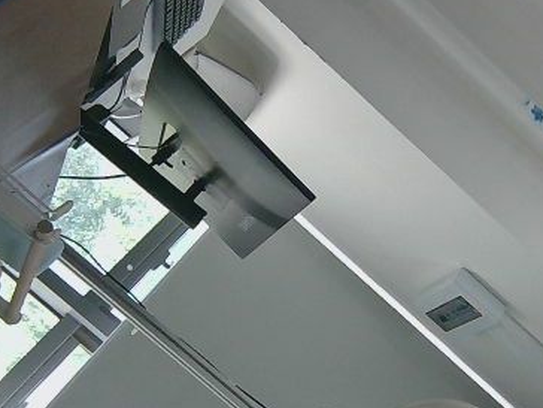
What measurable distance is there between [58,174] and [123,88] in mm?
374

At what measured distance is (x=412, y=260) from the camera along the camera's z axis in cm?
278.3

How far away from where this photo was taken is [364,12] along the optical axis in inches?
99.09

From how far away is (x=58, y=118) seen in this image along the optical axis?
996 millimetres

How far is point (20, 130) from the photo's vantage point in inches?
36.02

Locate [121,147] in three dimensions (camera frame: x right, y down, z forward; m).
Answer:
(-0.261, -0.098, 1.231)

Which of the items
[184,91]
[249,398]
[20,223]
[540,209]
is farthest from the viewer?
[540,209]

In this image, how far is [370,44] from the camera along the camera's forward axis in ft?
8.140

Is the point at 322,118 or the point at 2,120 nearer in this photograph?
the point at 2,120

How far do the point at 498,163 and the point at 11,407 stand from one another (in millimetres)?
1950

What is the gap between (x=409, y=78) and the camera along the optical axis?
2480mm

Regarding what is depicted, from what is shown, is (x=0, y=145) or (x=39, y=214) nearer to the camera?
(x=39, y=214)

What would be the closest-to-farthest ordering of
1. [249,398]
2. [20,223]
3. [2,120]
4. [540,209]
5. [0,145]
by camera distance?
[20,223] < [2,120] < [0,145] < [249,398] < [540,209]

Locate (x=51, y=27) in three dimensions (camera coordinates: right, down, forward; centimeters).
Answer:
(-23.6, -18.8, 77.0)

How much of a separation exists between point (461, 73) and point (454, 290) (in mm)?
814

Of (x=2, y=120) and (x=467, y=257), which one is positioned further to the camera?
(x=467, y=257)

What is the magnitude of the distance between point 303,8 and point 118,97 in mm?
1094

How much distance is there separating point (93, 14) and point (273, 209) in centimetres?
43.7

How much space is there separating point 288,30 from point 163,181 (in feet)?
4.274

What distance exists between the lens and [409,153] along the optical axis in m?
2.427

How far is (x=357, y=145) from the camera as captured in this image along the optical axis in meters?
2.552

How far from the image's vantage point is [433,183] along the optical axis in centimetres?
245.4

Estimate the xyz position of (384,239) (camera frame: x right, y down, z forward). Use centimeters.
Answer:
(45.8, 14.6, 280.0)
